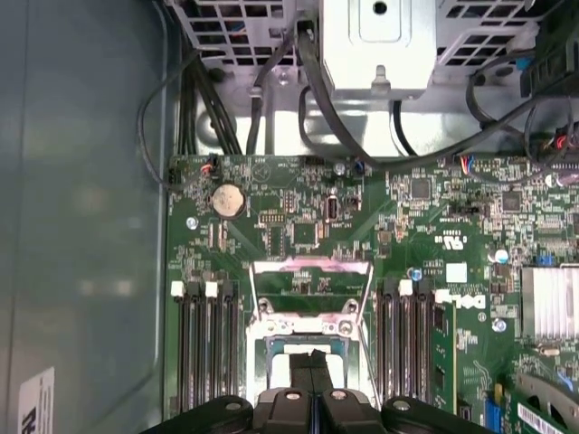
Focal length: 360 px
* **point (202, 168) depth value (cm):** 21.1
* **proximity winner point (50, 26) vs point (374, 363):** point (50, 26)
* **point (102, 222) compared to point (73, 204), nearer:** point (73, 204)
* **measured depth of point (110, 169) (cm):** 16.6
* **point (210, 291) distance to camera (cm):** 21.0
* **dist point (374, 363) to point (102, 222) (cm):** 17.4
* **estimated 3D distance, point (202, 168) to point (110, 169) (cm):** 5.6
